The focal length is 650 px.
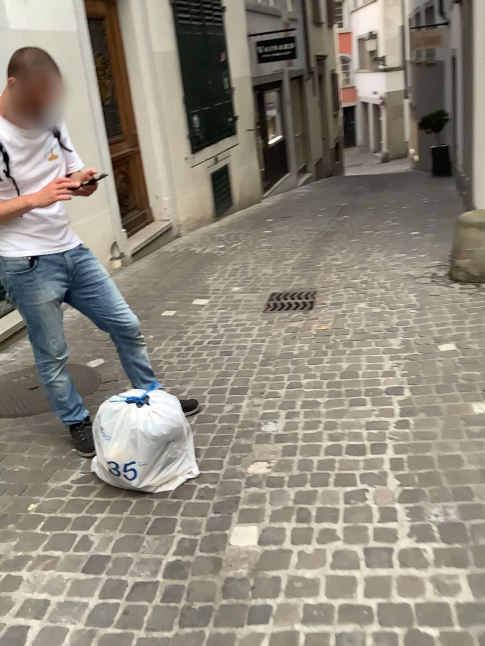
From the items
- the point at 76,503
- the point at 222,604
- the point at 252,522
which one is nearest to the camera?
the point at 222,604

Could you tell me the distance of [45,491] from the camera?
2.70m

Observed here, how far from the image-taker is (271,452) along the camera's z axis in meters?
2.79

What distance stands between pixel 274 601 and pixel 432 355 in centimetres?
190

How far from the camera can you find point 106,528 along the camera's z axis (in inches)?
95.7

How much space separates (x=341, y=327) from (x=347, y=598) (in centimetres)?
232

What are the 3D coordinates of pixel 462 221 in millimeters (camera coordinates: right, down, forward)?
(1567, -724, 4535)

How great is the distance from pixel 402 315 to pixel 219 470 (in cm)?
193

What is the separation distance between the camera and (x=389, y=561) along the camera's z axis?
6.76 feet

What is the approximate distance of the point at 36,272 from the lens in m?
2.63

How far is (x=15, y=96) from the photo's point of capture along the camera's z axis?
2.36 meters

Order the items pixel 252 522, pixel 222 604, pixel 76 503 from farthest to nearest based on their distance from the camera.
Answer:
pixel 76 503 → pixel 252 522 → pixel 222 604

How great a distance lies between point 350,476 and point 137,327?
3.82 ft

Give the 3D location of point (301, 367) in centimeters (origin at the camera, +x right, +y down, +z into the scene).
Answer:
(33, 25, 360)

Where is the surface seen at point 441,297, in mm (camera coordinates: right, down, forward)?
(1352, -175, 4354)

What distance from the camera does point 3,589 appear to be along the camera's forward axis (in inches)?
86.2

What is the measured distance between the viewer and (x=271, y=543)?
2234 millimetres

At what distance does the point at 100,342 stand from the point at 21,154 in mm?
1931

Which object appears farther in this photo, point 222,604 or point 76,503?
point 76,503

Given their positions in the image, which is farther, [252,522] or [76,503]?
[76,503]

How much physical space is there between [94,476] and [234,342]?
5.09 ft

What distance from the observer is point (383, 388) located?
3.20 meters
